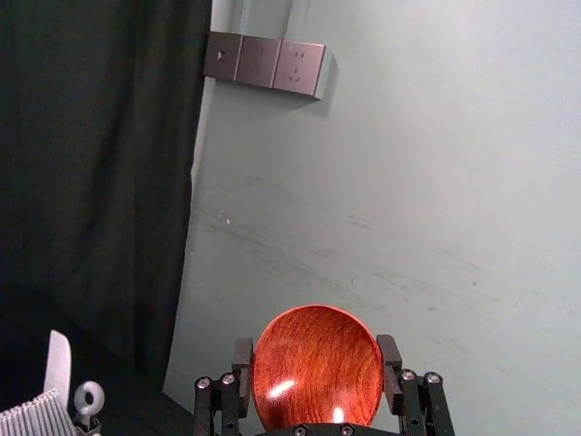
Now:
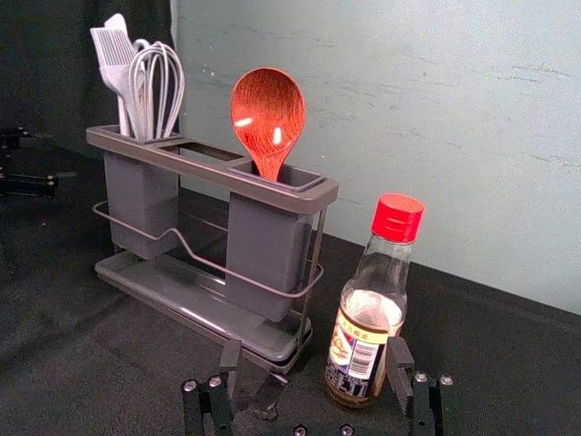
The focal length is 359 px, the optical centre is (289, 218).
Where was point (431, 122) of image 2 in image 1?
[478, 338]
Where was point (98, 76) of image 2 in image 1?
[102, 214]
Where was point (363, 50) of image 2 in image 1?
[402, 239]
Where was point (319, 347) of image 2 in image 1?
out of view
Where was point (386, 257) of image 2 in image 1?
out of view
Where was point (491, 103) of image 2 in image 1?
[558, 336]
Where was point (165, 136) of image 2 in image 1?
out of view
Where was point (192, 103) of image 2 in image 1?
[201, 244]
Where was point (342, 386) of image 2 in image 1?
out of view
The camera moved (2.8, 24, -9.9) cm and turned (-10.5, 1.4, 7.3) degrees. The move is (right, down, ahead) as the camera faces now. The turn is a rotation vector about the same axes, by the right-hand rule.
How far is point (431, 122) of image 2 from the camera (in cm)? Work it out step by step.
In image 1: (478, 338)
Lens distortion: small
Without the rotation = (478, 338) rotated by (10.5, -1.4, -7.3) degrees = (469, 245)
Parallax in y = 245 - 122 = 123 px
Pixels from centre = 245 - 218 = 27 px
Depth = (focal length * move down - pixels from centre * move ahead) / parallax = (359 * 24 - 27 * (-9.9)) / 123 = (8616 - (-267.3)) / 123 = 8883.3 / 123 = 72.2 cm
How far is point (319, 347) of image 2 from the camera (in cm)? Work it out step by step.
In image 1: out of view, so can't triangulate
Depth by eye: about 34.0 cm
